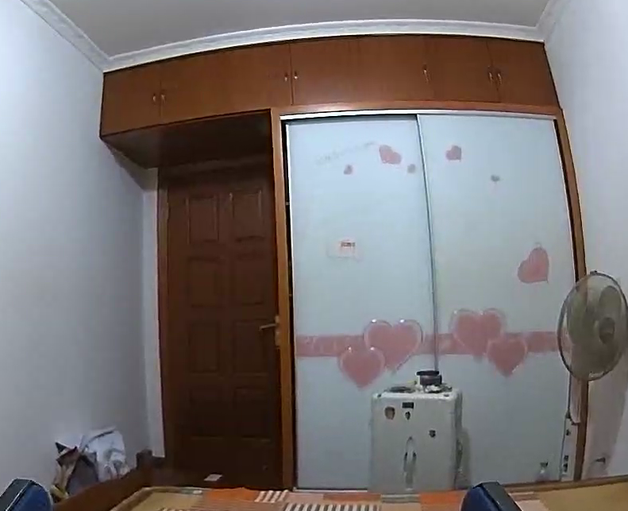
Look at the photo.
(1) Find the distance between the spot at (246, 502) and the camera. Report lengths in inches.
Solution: about 52.8 in
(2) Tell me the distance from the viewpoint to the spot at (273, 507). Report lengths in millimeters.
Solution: about 1309 mm
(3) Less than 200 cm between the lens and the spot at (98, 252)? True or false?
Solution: false
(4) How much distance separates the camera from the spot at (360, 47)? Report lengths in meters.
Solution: about 2.548 m
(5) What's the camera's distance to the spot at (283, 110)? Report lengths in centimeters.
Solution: about 251.7 cm
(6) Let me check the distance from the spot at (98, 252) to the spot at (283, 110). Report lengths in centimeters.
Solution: about 125.5 cm
